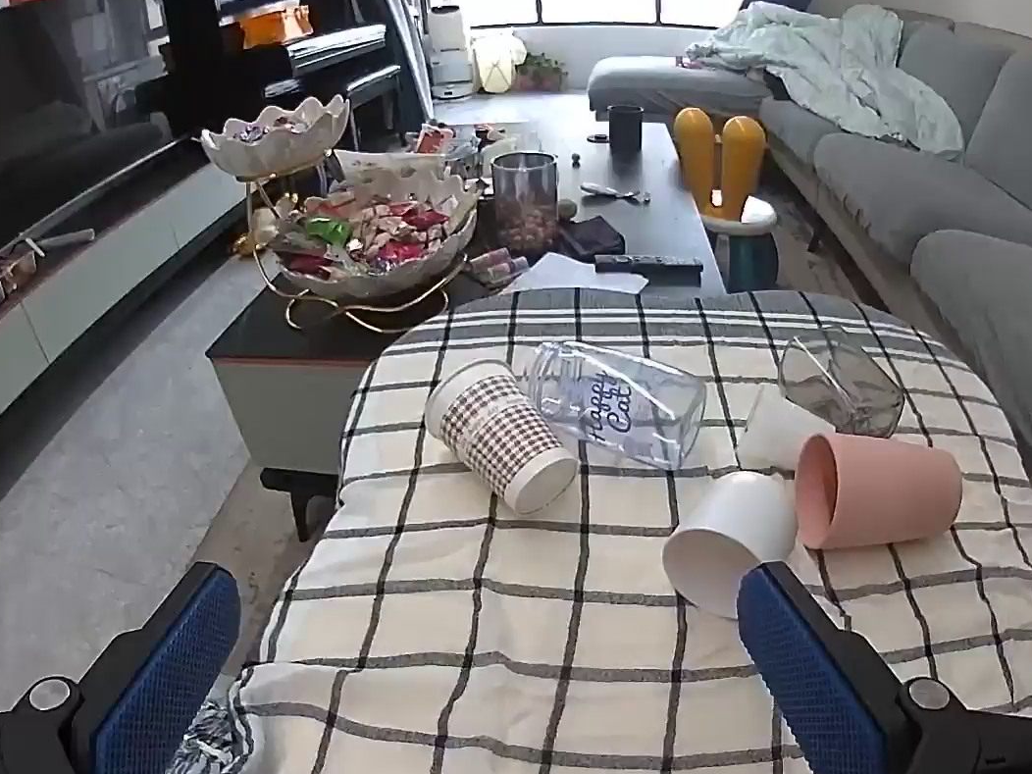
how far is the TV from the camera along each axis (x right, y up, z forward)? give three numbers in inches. -54.5, 36.8, 54.8
